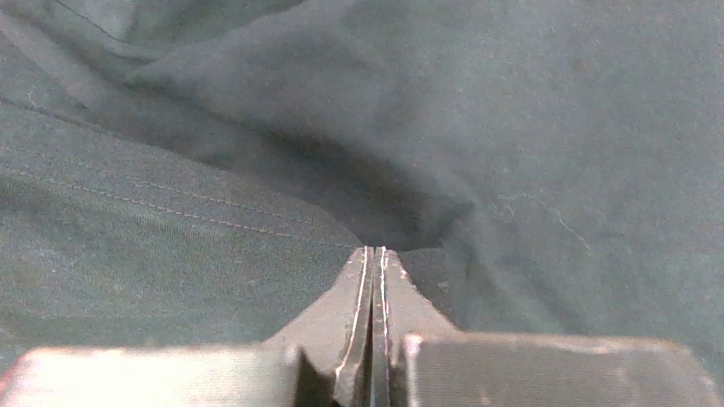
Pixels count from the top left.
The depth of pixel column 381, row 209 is 23.7 cm.
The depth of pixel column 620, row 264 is 21.8 cm.
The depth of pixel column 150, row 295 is 24.4 cm.
